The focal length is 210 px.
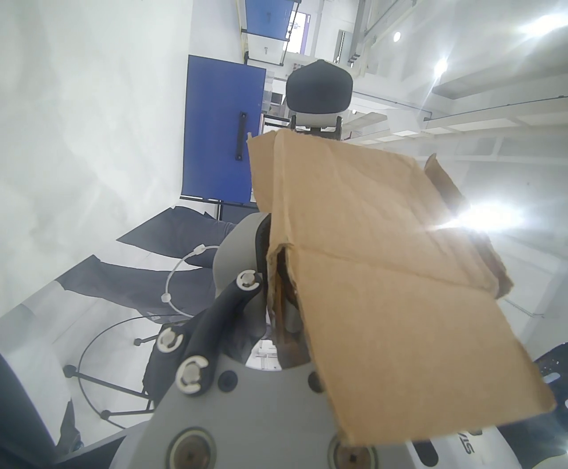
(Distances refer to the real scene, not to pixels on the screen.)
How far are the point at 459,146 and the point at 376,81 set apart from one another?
2.646 m

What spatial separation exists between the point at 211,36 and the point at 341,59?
181.81 inches

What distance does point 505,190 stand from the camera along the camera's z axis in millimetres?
3708

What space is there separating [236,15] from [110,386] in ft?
18.133

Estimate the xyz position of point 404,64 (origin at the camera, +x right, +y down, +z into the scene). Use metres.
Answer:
(3.254, -4.288, 5.045)

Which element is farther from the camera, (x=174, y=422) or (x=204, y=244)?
(x=204, y=244)

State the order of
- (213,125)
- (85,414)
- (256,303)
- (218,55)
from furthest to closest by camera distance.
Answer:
1. (218,55)
2. (85,414)
3. (213,125)
4. (256,303)

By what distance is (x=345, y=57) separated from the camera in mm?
5630

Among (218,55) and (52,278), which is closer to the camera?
(52,278)

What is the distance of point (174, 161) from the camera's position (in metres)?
0.497

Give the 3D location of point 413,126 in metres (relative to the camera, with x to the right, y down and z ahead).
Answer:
(3.680, -2.867, 5.487)

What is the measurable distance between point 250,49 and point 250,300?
6.302 metres

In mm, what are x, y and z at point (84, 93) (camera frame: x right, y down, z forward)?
(-205, -151, 209)

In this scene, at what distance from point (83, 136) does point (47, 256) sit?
133 millimetres

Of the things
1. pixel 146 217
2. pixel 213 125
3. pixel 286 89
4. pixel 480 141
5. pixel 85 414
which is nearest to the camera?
pixel 286 89

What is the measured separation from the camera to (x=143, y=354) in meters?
1.695

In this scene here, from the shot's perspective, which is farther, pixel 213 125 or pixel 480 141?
pixel 480 141

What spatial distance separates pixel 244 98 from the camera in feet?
2.010

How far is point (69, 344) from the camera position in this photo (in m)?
1.012

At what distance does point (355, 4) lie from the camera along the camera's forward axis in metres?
4.859

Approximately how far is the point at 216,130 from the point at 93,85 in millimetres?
412

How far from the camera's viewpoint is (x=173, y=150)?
1.605 ft

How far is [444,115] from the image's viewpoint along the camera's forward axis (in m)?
5.062
